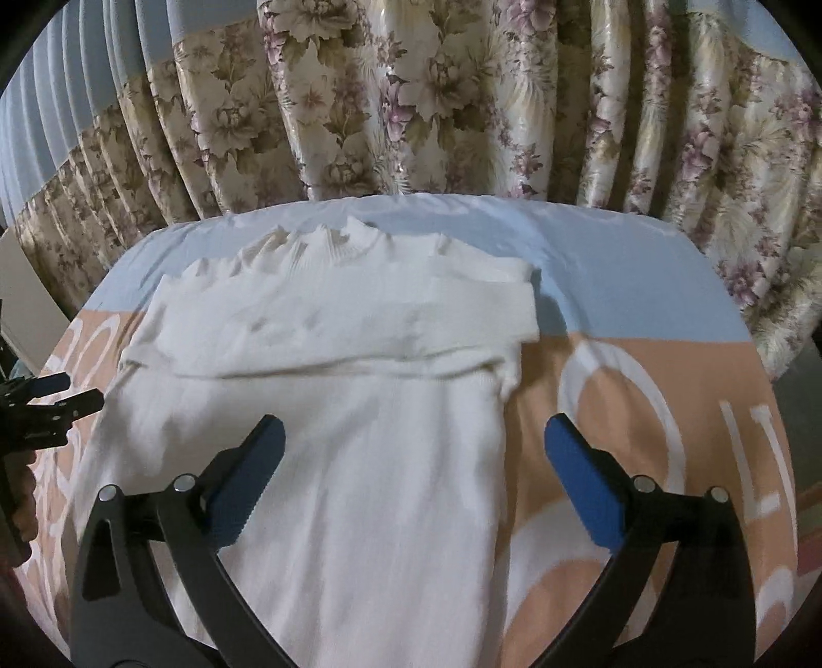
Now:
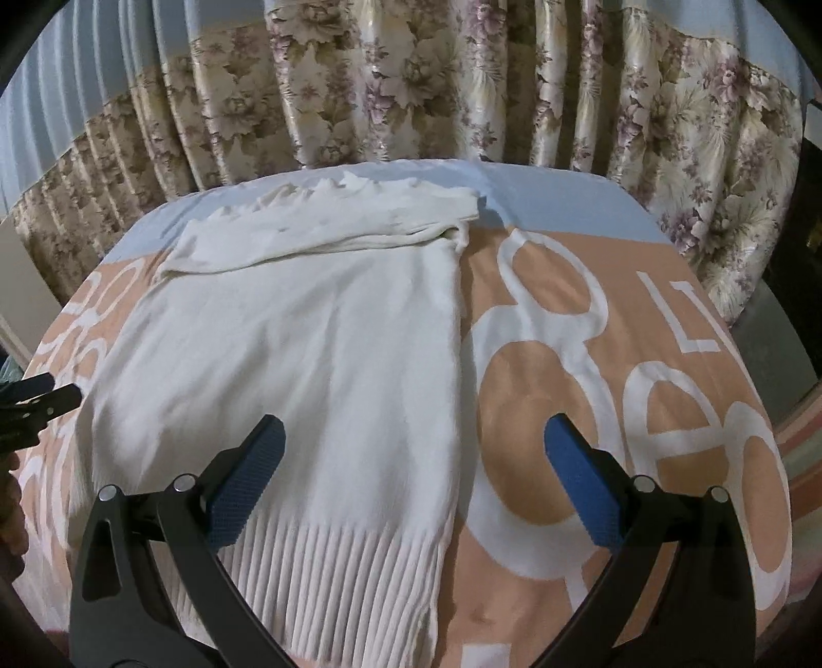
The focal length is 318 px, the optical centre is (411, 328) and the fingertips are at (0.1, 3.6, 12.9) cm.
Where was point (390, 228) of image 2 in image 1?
[404, 347]
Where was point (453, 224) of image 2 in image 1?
[500, 354]
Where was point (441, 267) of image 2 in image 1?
[479, 432]
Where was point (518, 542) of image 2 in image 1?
out of view
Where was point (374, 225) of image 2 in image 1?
[381, 339]
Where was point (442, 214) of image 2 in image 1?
[484, 324]
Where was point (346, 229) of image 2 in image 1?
[340, 344]
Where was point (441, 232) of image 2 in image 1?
[480, 363]
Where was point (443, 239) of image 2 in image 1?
[483, 373]
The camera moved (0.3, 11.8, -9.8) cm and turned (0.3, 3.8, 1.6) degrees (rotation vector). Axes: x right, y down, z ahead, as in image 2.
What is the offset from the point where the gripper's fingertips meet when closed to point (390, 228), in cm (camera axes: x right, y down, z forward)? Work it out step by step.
Same point in image 1: (404, 347)
Lens distortion: small
Corrected for the turn = (404, 347) rotated by (-0.3, -3.8, -1.6) degrees = (383, 349)
Parallax in y = 349 - 228 = 121 px
Pixels from centre = 349 - 328 = 21 px
Depth = (focal length * move down - pixels from centre * move ahead) / parallax = (318 * 11.8 - 21 * (-9.8)) / 121 = (3752.4 - (-205.8)) / 121 = 3958.2 / 121 = 32.7 cm
Right of the camera ~ -2.3 cm
Down from the camera ~ -10.6 cm
From the fingertips = (right, down, depth) - fingertips = (-2.3, -10.6, 32.7) - (0.1, 3.6, 12.9) = (-2.4, -14.2, 19.8) cm
Between the fingers? no
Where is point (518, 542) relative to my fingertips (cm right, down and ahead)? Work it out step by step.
Same point in image 1: out of view, so can't triangulate
Estimated depth ~ 13.6 cm
Right of the camera ~ 5.8 cm
Down from the camera ~ 11.6 cm
From the fingertips = (right, down, depth) - fingertips = (5.8, 11.6, 13.6) - (0.1, 3.6, 12.9) = (5.7, 8.0, 0.7) cm
Between the fingers? no
